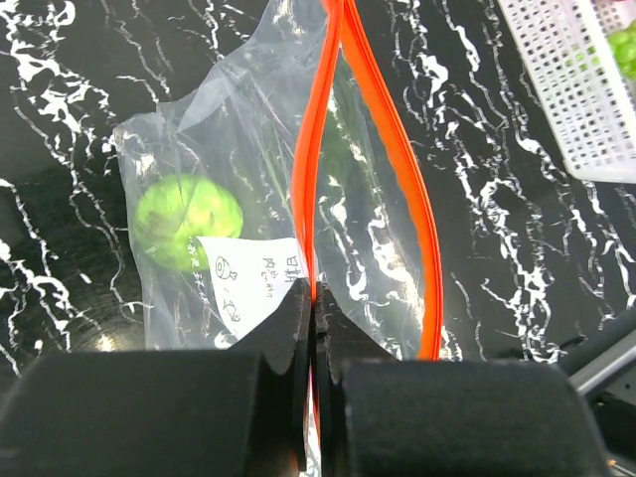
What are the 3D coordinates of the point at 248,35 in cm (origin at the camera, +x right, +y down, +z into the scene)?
(-6.5, -19.0, 35.4)

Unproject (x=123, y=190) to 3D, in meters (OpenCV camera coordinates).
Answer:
(-0.162, -0.043, 0.318)

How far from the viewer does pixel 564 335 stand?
0.44 meters

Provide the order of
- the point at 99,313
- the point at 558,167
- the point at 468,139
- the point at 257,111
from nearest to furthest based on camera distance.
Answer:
the point at 99,313 → the point at 257,111 → the point at 468,139 → the point at 558,167

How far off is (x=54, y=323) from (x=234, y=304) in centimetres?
13.9

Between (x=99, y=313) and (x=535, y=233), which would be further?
(x=535, y=233)

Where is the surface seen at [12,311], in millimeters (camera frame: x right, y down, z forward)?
(-234, 53, 292)

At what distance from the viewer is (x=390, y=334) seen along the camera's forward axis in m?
0.38

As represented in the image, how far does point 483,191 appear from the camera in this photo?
0.41m

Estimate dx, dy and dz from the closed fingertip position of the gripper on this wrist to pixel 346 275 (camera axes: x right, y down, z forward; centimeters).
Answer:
(2.7, 1.3, 21.8)

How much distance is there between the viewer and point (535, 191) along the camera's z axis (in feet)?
1.43

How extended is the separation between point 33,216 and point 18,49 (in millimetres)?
133

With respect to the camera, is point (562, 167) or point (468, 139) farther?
point (562, 167)

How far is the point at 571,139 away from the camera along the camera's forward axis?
1.393ft

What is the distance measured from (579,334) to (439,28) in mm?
378

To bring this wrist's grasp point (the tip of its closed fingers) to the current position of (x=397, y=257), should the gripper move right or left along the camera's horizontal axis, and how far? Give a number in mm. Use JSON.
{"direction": "right", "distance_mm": 79}

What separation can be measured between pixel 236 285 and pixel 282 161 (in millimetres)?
117

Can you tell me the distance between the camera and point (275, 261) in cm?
32.9

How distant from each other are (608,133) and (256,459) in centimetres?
47.8

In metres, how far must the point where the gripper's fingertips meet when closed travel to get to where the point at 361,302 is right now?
0.23

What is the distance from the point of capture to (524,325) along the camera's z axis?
42.1cm

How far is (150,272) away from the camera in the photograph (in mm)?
319

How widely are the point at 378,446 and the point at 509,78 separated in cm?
49.7

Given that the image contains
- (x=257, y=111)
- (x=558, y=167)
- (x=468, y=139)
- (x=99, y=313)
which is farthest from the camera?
(x=558, y=167)

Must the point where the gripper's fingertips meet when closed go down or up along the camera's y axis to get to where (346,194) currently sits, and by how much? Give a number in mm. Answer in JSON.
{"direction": "up", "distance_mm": 65}

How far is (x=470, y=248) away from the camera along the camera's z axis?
0.41 metres

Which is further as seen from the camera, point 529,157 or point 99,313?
point 529,157
